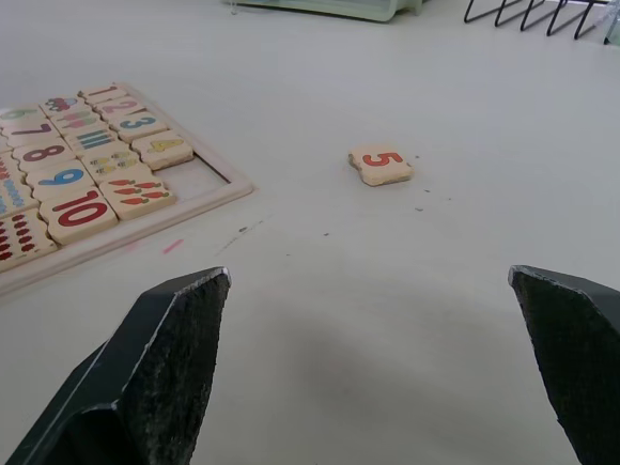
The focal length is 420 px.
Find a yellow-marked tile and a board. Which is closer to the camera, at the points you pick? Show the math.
Yellow-marked tile: at (161, 150), depth ≈ 24.0 cm
Board: at (187, 189), depth ≈ 21.7 cm
Depths: 21.7 < 24.0
Closer to the camera: board
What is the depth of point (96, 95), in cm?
30.7
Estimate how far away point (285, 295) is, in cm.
16.1
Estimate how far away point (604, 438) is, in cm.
6.8
